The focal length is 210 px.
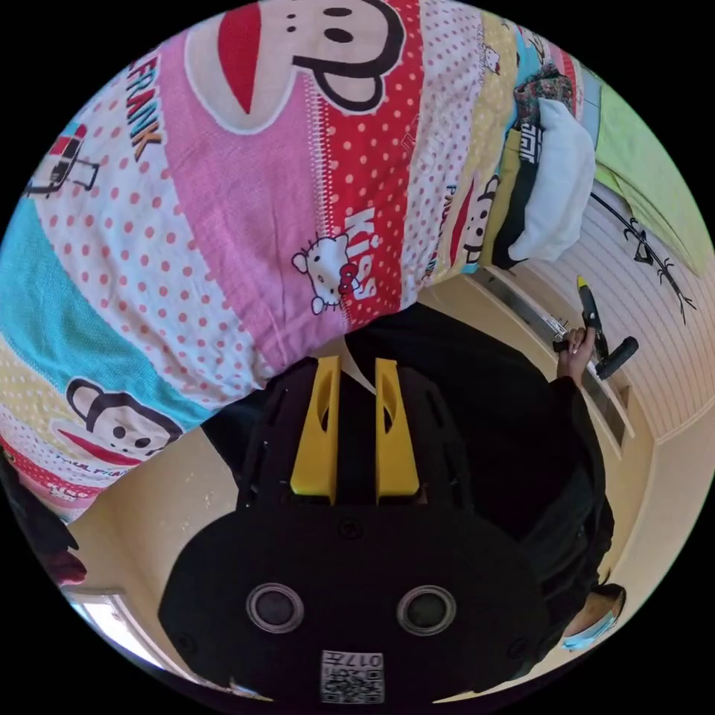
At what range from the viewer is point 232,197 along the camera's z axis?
10.3 cm

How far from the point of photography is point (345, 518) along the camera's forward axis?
0.159ft
